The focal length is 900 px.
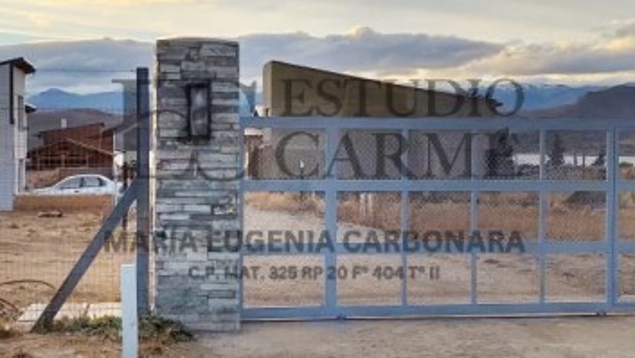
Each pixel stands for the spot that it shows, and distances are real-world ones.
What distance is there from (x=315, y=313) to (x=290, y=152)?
407 centimetres

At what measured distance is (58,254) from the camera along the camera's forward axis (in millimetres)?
17319

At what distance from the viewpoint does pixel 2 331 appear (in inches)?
359

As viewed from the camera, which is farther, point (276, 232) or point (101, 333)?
point (276, 232)

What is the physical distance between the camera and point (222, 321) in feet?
30.8

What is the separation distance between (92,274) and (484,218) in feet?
20.1

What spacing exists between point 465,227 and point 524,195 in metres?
1.13

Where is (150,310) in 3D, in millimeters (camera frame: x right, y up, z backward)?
(-1768, -1386, -9483)

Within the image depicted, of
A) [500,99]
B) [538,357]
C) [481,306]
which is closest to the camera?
[538,357]

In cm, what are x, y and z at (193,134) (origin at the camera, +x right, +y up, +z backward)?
(-127, 46, -918)

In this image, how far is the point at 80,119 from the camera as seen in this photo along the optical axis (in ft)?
108

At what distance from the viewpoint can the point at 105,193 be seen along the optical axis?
27914 mm

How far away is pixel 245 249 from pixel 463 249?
125 inches

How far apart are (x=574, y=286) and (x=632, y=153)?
2.57 metres

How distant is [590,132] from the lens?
34.1ft

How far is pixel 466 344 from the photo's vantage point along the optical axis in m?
9.01

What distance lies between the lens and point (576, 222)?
12.6 m

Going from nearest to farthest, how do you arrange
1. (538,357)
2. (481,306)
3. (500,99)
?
(538,357), (481,306), (500,99)

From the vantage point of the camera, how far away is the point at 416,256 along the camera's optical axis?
14.7 metres

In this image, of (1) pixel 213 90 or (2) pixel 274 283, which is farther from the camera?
(2) pixel 274 283

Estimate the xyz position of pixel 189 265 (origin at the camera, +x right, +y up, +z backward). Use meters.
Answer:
(-1.33, -0.89, -9.31)

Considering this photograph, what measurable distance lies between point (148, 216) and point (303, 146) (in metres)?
6.21
